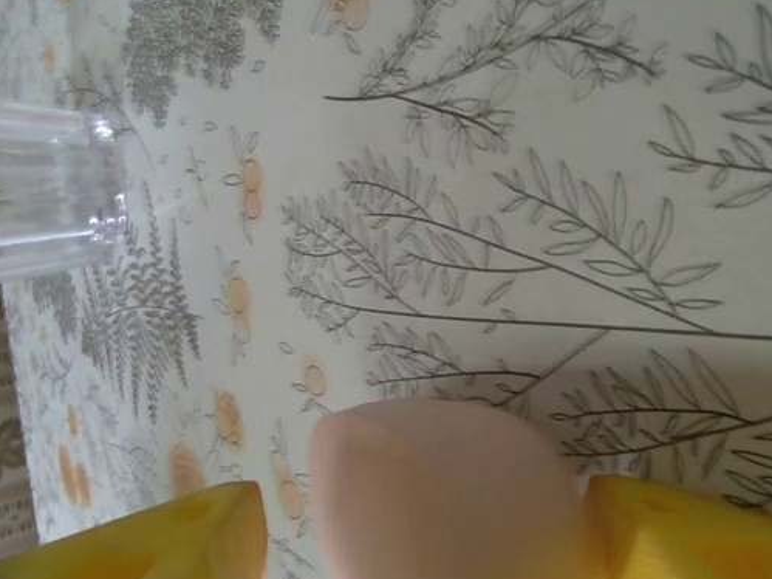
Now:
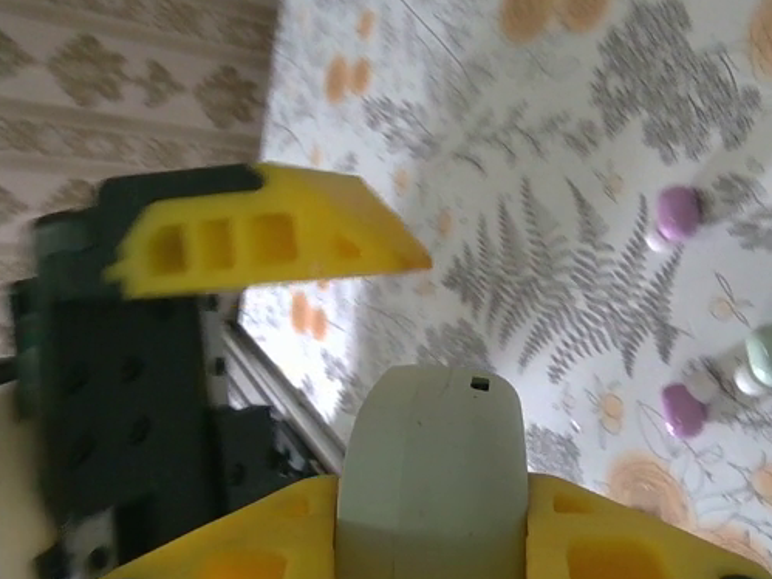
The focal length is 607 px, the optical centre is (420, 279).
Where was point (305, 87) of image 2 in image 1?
[47, 465]
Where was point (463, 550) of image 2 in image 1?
moved
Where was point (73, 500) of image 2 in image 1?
out of view
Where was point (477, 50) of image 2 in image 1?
hidden
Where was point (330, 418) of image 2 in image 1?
out of view
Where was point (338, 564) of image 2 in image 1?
on the gripper
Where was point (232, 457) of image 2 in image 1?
moved
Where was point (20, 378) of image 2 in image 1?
out of view
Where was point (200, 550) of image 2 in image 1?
on the gripper
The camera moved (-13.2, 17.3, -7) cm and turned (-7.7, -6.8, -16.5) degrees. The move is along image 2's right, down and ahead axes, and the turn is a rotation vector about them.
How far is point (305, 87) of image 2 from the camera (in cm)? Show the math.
Match in image 1: (47, 465)
Lens distortion: small
Corrected for the turn = (47, 465) rotated by (7.7, 6.8, 16.5) degrees = (123, 278)
Parallax in y = 278 - 87 = 191 px
Pixels from centre = 278 - 279 = -1 px
Depth = (focal length * move down - pixels from centre * move ahead) / parallax = (607 * 17.3 - (-1) * (-7)) / 191 = (10501.1 - 7) / 191 = 10494.1 / 191 = 54.9 cm
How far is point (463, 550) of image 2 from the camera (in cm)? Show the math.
Match in image 1: it moved, so can't triangulate
Estimated depth ≈ 7.4 cm
